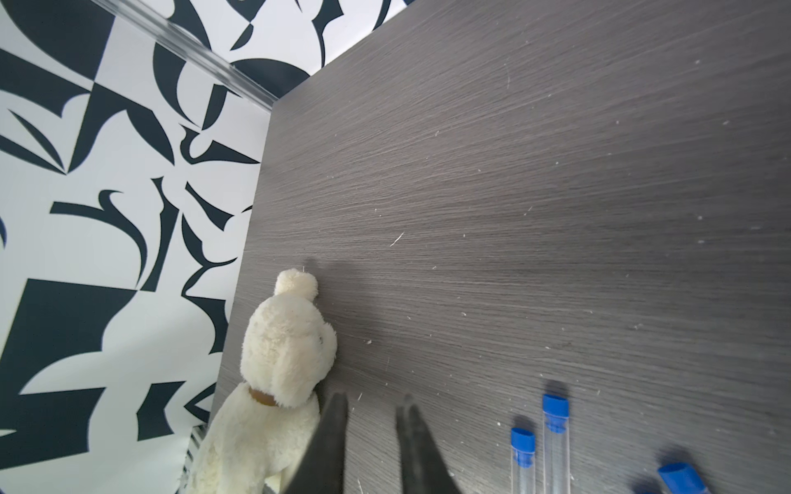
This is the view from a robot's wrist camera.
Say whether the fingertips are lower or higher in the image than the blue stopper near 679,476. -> higher
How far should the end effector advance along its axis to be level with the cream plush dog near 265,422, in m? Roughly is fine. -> about 0.12 meters
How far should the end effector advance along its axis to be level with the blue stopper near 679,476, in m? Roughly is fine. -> about 0.02 meters
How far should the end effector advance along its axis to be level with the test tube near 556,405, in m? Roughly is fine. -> about 0.06 meters
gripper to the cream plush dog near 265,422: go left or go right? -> left
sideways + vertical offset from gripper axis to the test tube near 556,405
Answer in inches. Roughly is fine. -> right 5 inches / down 3 inches
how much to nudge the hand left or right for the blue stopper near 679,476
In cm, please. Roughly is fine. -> right 16 centimeters
